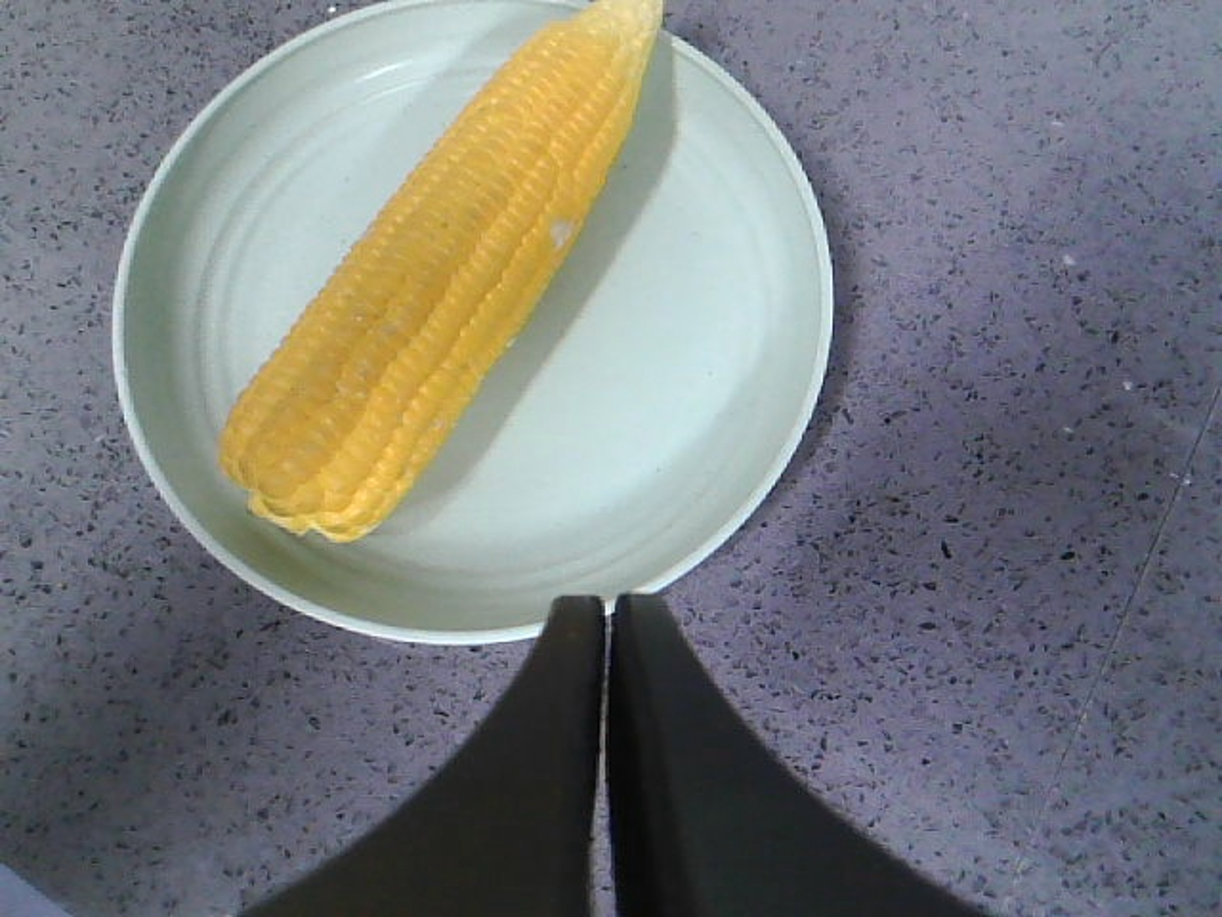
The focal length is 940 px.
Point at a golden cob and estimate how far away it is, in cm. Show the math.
Location: (367, 386)
Opposite edges: (388, 203), (529, 310)
Size in pixels = sqrt((529 - 388)^2 + (310 - 203)^2) = 177 px
Physical size ≈ 4.5 cm
Distance from the camera = focal length * physical size / size in pixels = 940 * 4.5 / 177 = 23.9 cm
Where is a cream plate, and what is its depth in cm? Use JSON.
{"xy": [642, 415], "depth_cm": 27.0}
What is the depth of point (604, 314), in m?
0.280
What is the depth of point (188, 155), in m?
0.273
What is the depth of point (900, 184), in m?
0.300
